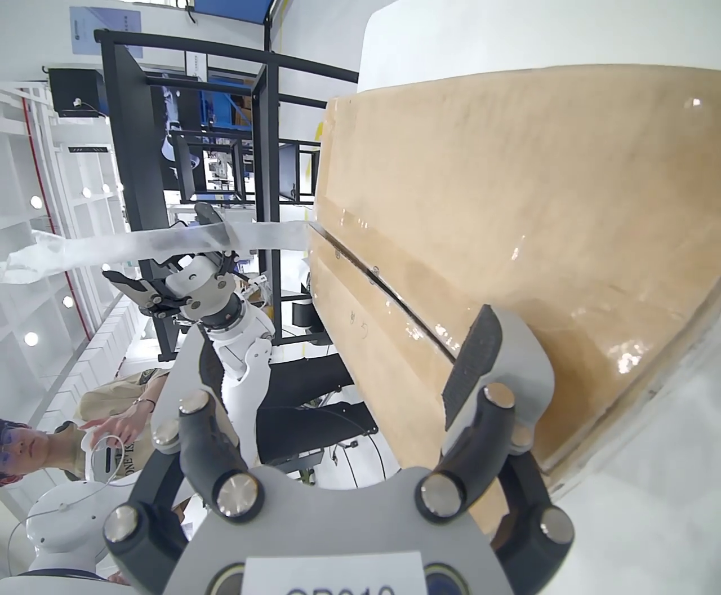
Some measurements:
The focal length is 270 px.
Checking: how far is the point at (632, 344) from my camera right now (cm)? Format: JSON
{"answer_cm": 6.9}
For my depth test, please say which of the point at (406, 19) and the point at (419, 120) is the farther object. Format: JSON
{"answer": "point at (406, 19)"}
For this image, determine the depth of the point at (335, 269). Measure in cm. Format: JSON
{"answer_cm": 26.2}
